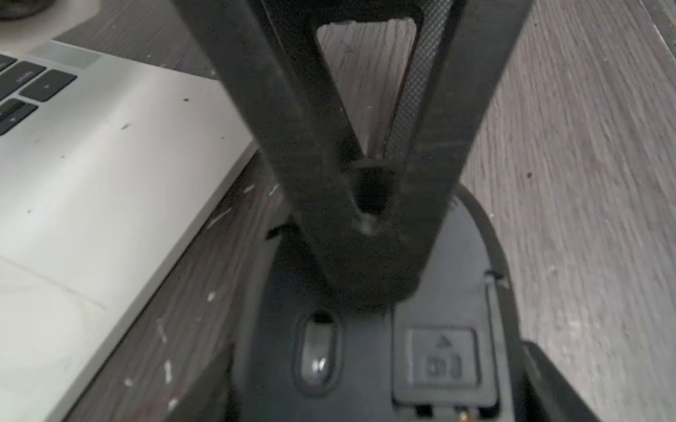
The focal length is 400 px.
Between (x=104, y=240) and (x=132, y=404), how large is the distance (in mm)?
47

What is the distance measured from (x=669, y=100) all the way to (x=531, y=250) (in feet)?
0.332

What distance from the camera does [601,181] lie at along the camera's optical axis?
135 mm

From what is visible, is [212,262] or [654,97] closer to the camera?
[212,262]

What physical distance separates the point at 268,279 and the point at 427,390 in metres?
0.039

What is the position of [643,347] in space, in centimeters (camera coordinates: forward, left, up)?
(10.6, -8.0, -3.3)

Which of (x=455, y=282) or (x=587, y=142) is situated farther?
(x=587, y=142)

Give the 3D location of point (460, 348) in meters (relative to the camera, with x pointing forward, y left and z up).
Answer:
(0.082, -0.024, -0.024)

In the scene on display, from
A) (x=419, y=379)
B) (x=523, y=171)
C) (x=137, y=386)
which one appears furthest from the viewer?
(x=523, y=171)

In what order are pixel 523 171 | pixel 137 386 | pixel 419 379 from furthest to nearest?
1. pixel 523 171
2. pixel 137 386
3. pixel 419 379

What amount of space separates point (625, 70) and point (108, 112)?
0.223m

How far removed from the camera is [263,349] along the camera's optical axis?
0.086 meters

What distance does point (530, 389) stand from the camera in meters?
0.086

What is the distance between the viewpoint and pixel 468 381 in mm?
79

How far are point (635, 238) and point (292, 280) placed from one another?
0.353 feet

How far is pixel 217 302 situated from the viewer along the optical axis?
0.122 meters

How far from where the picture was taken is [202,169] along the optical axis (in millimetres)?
145

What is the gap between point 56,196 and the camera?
0.144 meters

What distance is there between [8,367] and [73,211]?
0.146 ft

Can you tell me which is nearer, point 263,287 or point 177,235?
point 263,287

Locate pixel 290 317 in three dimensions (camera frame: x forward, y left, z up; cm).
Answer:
(8.9, 0.9, -2.0)

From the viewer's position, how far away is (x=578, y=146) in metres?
0.144

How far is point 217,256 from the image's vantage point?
130mm
